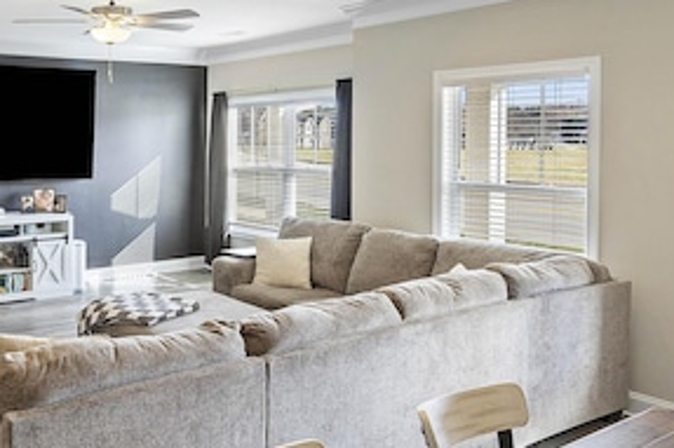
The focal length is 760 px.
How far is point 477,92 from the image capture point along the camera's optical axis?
5.63 metres

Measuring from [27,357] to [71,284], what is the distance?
5654 millimetres

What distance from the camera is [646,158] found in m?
4.81

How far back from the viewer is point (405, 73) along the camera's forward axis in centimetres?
596

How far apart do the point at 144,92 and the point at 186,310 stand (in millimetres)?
4502

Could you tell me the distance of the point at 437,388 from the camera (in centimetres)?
341

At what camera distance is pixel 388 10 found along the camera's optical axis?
5957mm

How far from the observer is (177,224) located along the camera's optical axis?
29.2 feet

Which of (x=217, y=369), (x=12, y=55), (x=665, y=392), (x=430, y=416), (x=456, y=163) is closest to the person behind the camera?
(x=430, y=416)

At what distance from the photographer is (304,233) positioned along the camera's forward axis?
6443 mm

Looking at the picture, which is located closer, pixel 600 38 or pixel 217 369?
pixel 217 369

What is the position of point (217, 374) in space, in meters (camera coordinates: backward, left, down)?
(-2.48, 0.40, 0.50)

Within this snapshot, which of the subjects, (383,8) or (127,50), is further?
(127,50)

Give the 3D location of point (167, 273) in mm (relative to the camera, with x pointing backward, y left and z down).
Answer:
(-8707, 1980, 574)

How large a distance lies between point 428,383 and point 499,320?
61cm

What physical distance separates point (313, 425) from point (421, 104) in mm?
3505

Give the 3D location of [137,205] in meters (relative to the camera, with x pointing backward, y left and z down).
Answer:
(-8.50, 2.29, -0.22)

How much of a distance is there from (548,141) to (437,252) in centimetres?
97

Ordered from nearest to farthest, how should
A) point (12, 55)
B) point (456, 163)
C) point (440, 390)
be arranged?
point (440, 390) < point (456, 163) < point (12, 55)

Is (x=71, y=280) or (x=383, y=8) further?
(x=71, y=280)

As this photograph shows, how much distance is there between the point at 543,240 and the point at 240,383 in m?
3.28

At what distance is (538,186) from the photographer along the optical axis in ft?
17.6

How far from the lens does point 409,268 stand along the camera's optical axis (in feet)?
18.1
